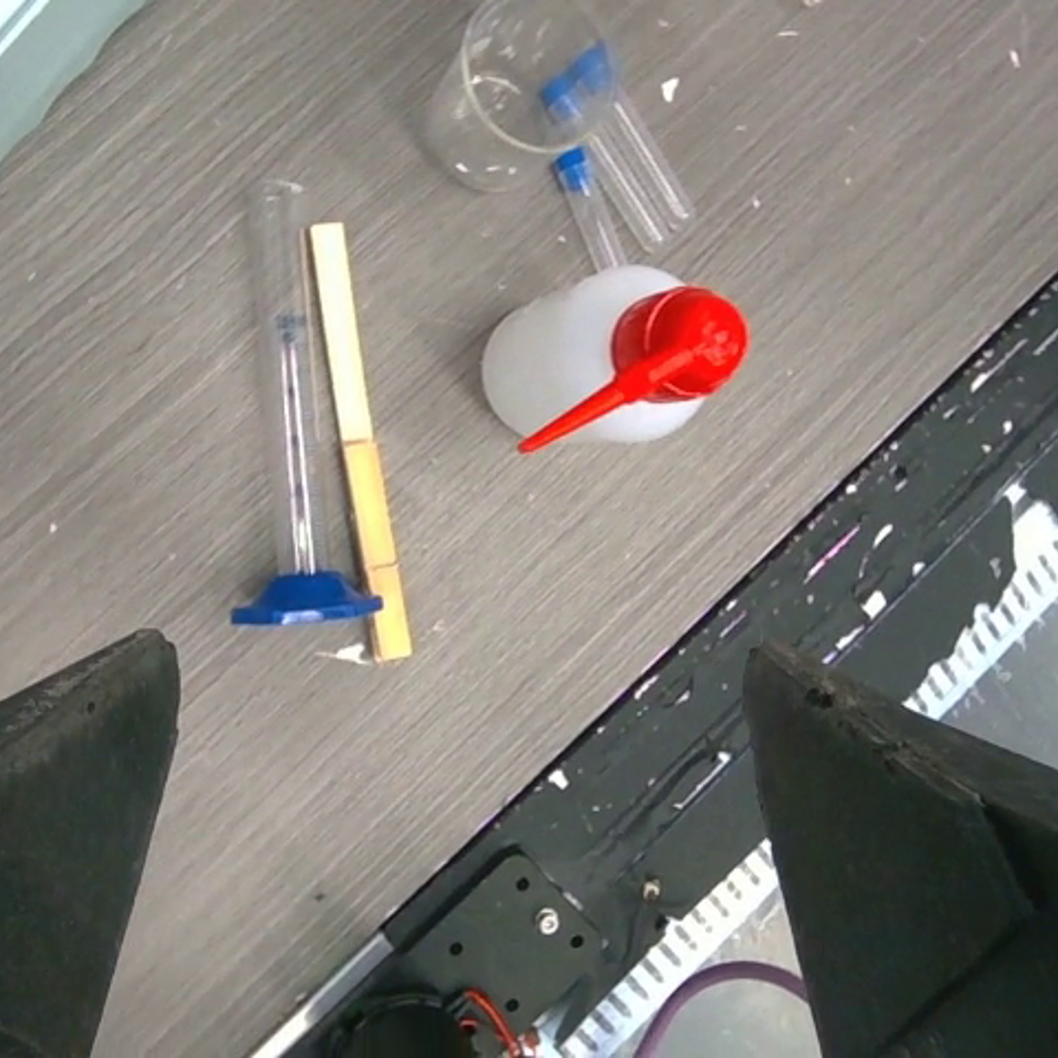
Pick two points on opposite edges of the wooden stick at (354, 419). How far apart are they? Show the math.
Real span ~ 17.3 cm
Edges: (323, 226), (393, 657)
Span in the image = sqrt((393 - 323)**2 + (657 - 226)**2) = 437 px
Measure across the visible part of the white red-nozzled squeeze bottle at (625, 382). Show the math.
Real span ~ 5.6 cm
Edges: (582, 282), (650, 440)
Span in the image = sqrt((650 - 582)**2 + (440 - 282)**2) = 172 px
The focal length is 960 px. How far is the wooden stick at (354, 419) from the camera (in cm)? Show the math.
Distance = focal length * real span / span in the image = 960 * 17.3 / 437 = 38.0 cm
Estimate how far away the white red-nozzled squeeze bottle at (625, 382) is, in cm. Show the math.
Distance = focal length * real span / span in the image = 960 * 5.6 / 172 = 31.3 cm
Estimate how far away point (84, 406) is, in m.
0.36
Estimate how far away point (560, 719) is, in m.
0.43
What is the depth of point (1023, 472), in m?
0.48
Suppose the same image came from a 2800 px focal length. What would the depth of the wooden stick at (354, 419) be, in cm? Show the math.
Distance = focal length * real span / span in the image = 2800 * 17.3 / 437 = 110.8 cm
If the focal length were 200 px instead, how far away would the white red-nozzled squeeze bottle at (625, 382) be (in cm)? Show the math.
Distance = focal length * real span / span in the image = 200 * 5.6 / 172 = 6.5 cm
